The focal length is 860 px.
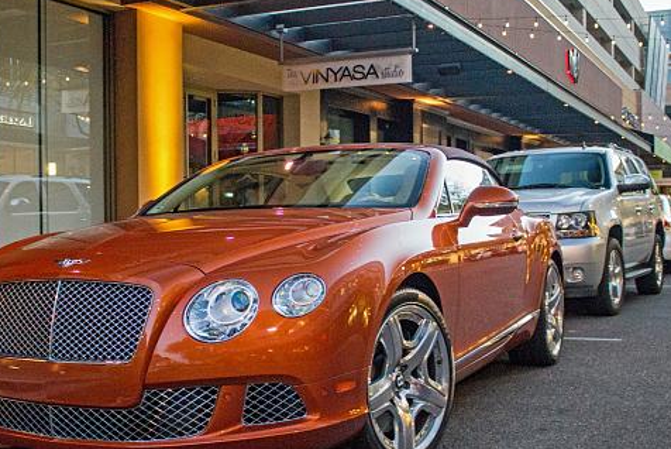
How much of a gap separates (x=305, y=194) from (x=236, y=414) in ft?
5.95

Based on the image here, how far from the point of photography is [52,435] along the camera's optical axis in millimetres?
3391

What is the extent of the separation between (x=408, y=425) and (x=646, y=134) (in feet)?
126

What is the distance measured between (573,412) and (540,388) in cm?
69

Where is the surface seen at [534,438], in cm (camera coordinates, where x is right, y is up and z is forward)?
(102, -110, 446)

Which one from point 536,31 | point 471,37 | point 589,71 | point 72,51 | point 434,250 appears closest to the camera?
point 434,250

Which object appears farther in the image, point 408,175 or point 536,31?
point 536,31

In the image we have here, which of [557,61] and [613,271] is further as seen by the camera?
[557,61]

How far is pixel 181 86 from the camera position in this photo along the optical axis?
12471mm

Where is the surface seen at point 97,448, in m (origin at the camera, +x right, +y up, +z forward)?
(-0.92, -0.86, 3.30)

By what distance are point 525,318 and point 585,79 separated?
992 inches

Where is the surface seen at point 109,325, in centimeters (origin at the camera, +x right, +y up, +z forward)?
(-88, -39, 334)

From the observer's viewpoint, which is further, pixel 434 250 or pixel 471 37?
pixel 471 37

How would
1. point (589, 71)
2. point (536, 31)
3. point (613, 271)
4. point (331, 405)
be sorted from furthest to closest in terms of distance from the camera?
point (589, 71), point (536, 31), point (613, 271), point (331, 405)

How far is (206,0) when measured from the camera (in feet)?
36.5

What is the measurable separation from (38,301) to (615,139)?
3263 centimetres

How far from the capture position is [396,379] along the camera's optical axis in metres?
3.92

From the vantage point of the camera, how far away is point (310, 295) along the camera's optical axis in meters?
3.40

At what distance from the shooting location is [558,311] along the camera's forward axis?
22.0 feet

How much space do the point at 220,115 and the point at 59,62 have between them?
4.69m

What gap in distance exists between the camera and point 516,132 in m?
29.1

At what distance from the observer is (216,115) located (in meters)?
15.5

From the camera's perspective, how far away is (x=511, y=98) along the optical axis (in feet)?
67.6
